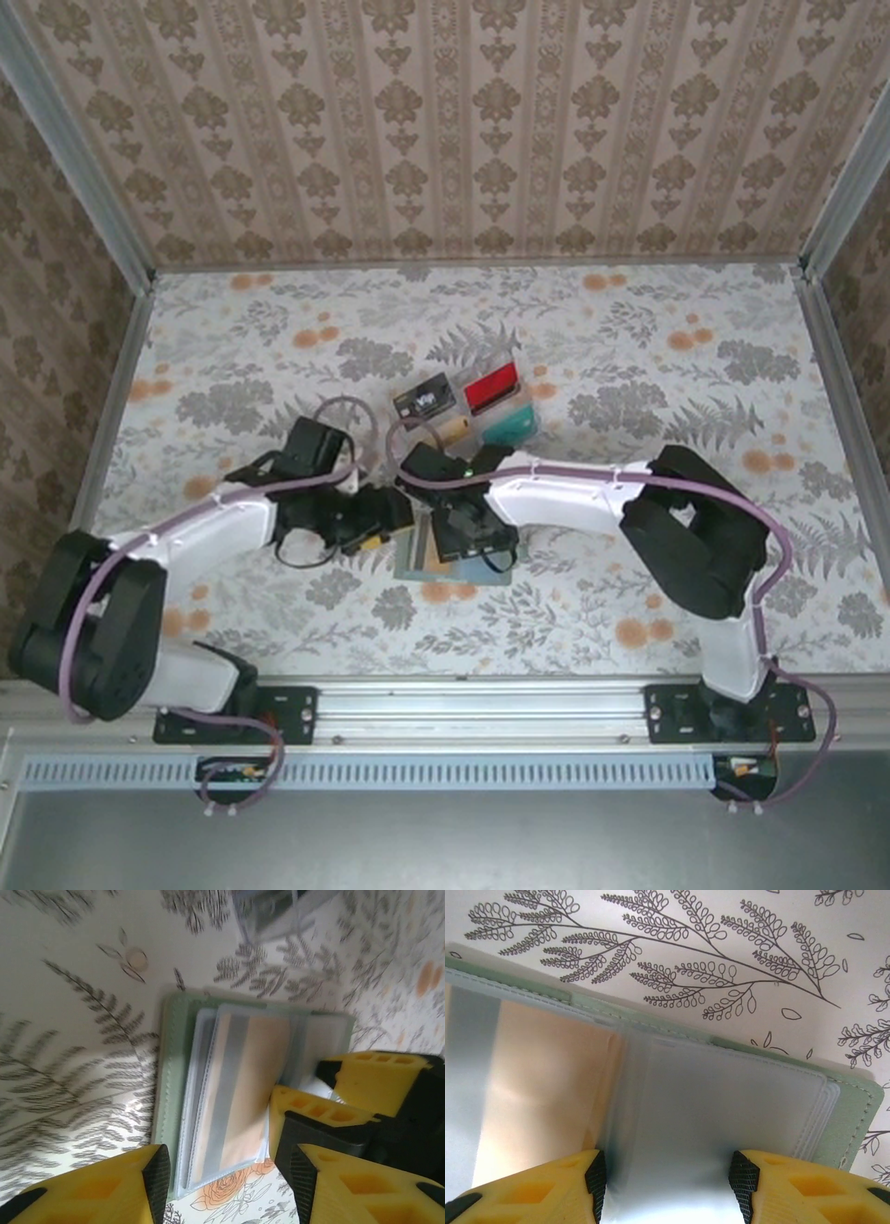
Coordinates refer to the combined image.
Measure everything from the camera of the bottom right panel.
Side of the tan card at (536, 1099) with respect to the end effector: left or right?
left

